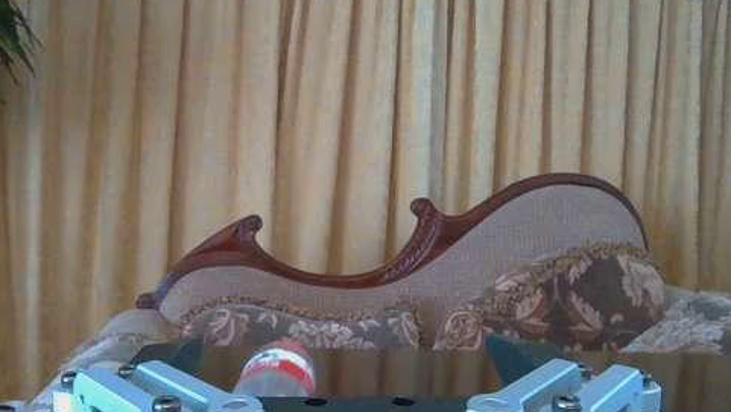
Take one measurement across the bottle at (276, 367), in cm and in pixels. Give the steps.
Real size ≈ 6.0 cm
Edge pixels: (243, 367), (313, 367)
Size in pixels = 313 − 243 = 70 px
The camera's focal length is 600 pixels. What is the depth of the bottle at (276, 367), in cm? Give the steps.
Depth = focal length × real size ÷ size in pixels = 600 × 6.0 ÷ 70 = 51.4 cm
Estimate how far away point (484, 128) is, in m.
2.538
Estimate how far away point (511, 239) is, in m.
1.950
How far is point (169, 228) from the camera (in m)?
2.390
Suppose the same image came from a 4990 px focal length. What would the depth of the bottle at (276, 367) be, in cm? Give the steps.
Depth = focal length × real size ÷ size in pixels = 4990 × 6.0 ÷ 70 = 427.7 cm
